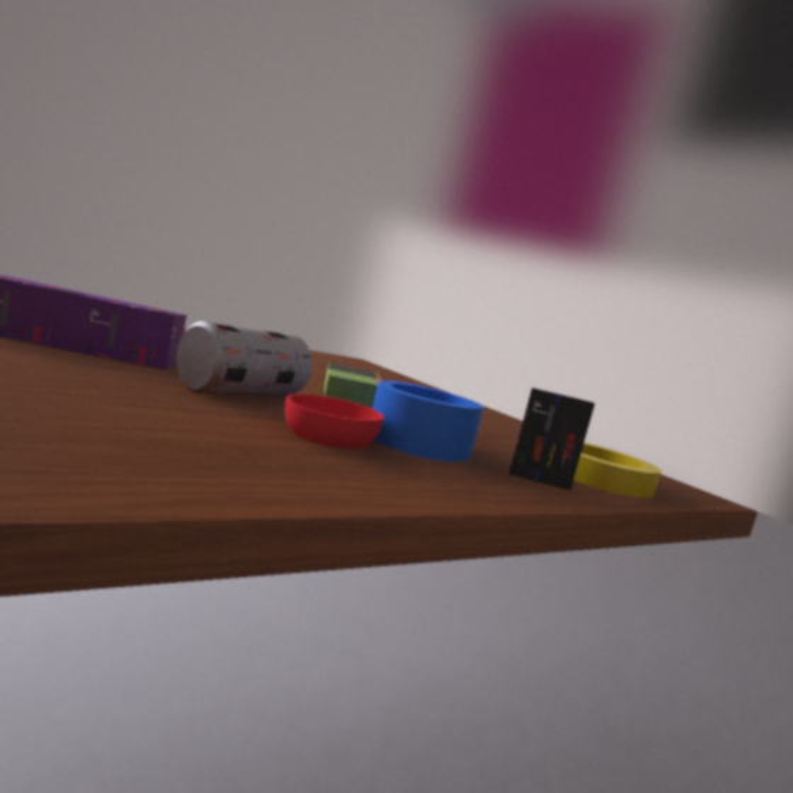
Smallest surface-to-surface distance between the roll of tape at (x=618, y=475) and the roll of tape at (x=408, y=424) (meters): 0.08
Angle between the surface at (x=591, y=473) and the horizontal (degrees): 90
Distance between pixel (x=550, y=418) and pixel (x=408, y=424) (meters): 0.12
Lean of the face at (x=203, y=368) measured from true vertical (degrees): 0
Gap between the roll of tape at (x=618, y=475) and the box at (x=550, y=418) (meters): 0.03
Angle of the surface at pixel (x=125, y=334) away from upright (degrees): 0
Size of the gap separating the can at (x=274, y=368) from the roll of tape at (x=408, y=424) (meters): 0.10
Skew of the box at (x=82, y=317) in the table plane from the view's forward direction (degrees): 81
